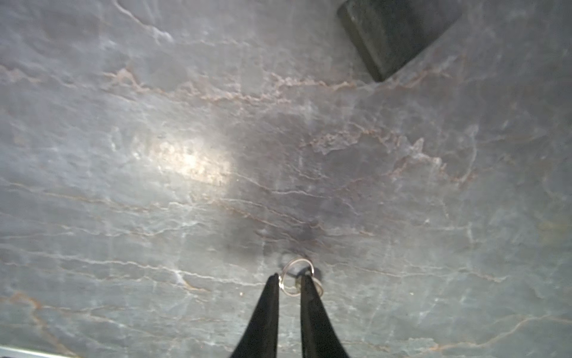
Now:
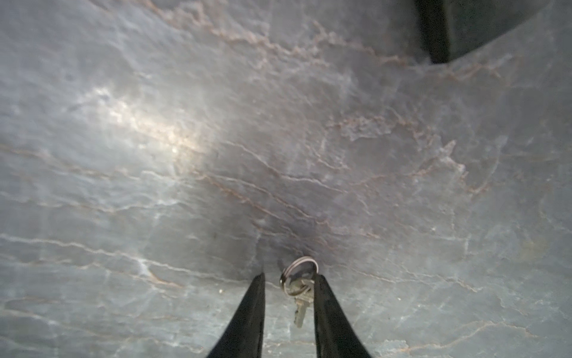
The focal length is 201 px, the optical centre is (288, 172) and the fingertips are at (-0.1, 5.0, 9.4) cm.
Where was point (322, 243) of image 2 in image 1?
[319, 244]
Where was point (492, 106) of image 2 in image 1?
[451, 101]
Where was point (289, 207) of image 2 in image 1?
[284, 216]
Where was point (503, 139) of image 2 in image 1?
[474, 128]
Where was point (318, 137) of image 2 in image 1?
[295, 156]
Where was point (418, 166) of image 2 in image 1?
[393, 166]
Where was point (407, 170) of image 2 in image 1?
[383, 170]
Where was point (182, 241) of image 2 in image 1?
[204, 253]
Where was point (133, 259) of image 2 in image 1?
[171, 271]
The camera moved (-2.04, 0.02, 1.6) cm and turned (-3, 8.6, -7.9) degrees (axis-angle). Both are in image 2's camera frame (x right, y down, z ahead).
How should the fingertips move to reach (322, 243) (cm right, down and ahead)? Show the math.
Same point in image 1: (319, 244)
Lens distortion: small
Without the rotation = (319, 244) rotated by (3, -8.6, 7.9) degrees = (279, 233)
Disparity in x = 279 - 322 = -43 px
Pixels from centre = 279 - 288 = -9 px
Depth = (focal length × move right - pixels from centre × move ahead) / disparity = (201 × (-2.04) - (-9) × 1.6) / (-43) = (-410.04 - (-14.4)) / (-43) = -395.64 / (-43) = 9.2 cm
Right of the camera ≈ 1.5 cm
Down from the camera ≈ 3.0 cm
From the fingertips = (right, down, depth) - fingertips = (1.5, 3.0, 9.2) - (-0.1, 5.0, 9.4) = (1.6, -2.0, -0.2) cm
Is that point where the fingertips would close? no
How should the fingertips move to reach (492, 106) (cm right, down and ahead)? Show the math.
Same point in image 1: (451, 101)
Lens distortion: small
Without the rotation = (451, 101) rotated by (3, -8.6, 7.9) degrees = (416, 116)
Disparity in x = 416 - 492 = -76 px
Pixels from centre = 416 - 288 = 128 px
Depth = (focal length × move right - pixels from centre × move ahead) / disparity = (201 × (-2.04) - 128 × 1.6) / (-76) = (-410.04 - 204.8) / (-76) = -614.84 / (-76) = 8.1 cm
Right of the camera ≈ 8.2 cm
Down from the camera ≈ -2.5 cm
From the fingertips = (right, down, depth) - fingertips = (8.2, -2.5, 8.1) - (-0.1, 5.0, 9.4) = (8.3, -7.5, -1.3) cm
Is that point where the fingertips would close? no
